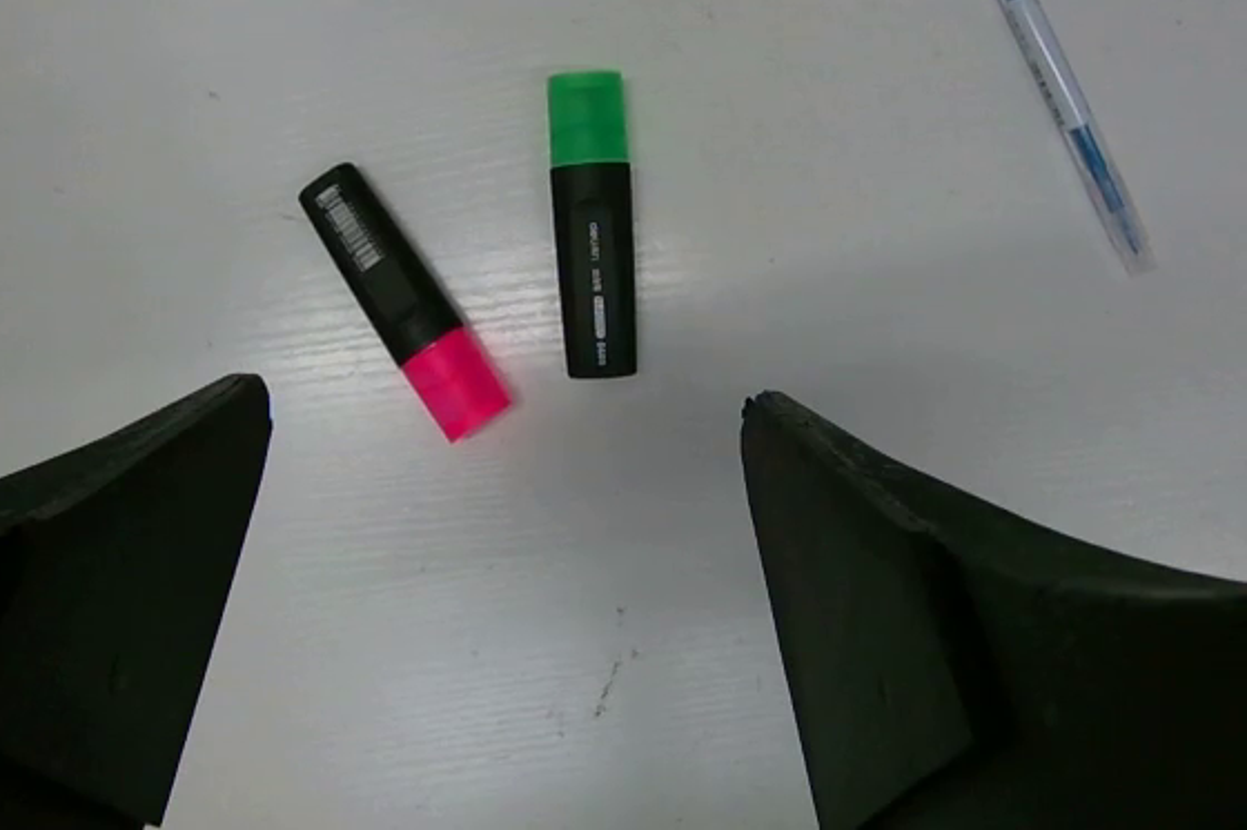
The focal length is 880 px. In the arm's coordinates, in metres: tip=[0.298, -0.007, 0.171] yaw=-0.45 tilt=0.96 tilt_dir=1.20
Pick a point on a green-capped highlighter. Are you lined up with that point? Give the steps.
Green-capped highlighter: pixel (591, 174)
Spot straight below the gripper: (565, 383)
Error right in the picture: about 0.009 m
Error up in the picture: about 0.070 m
Picture right, in the arm's axes = (cos(yaw), sin(yaw)) = (cos(-0.45), sin(-0.45)) = (0.900, -0.435)
Picture up, in the arm's axes = (-sin(yaw), cos(yaw)) = (0.435, 0.900)
Move = error right * picture right + error up * picture up = 0.009 * (0.900, -0.435) + 0.070 * (0.435, 0.900) = (0.039, 0.059) m
Target = tip + move = (0.298, -0.007) + (0.039, 0.059) = (0.337, 0.052) m
Distance to move = sqrt(0.039^2 + 0.059^2) = 0.071 m
Lined up (within 0.02 m)? 0.071 >= 0.02, so no
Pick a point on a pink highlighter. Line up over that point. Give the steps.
Pink highlighter: pixel (424, 330)
Spot straight below the gripper: (565, 383)
Error right in the picture: about -0.048 m
Error up in the picture: about 0.018 m
Picture right, in the arm's axes = (cos(yaw), sin(yaw)) = (cos(-0.45), sin(-0.45)) = (0.900, -0.435)
Picture up, in the arm's axes = (-sin(yaw), cos(yaw)) = (0.435, 0.900)
Move = error right * picture right + error up * picture up = -0.048 * (0.900, -0.435) + 0.018 * (0.435, 0.900) = (-0.035, 0.037) m
Target = tip + move = (0.298, -0.007) + (-0.035, 0.037) = (0.263, 0.030) m
Distance to move = sqrt((-0.035)^2 + 0.037^2) = 0.051 m
Lined up already (within 0.02 m)? 0.051 >= 0.02, so no
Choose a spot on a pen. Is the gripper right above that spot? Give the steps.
Pen: pixel (1041, 50)
Spot straight below the gripper: (565, 383)
Error right in the picture: about 0.159 m
Error up in the picture: about 0.114 m
Picture right, in the arm's axes = (cos(yaw), sin(yaw)) = (cos(-0.45), sin(-0.45)) = (0.900, -0.435)
Picture up, in the arm's axes = (-sin(yaw), cos(yaw)) = (0.435, 0.900)
Move = error right * picture right + error up * picture up = 0.159 * (0.900, -0.435) + 0.114 * (0.435, 0.900) = (0.193, 0.033) m
Target = tip + move = (0.298, -0.007) + (0.193, 0.033) = (0.491, 0.026) m
Distance to move = sqrt(0.193^2 + 0.033^2) = 0.196 m
Lined up (within 0.02 m)? 0.196 >= 0.02, so no
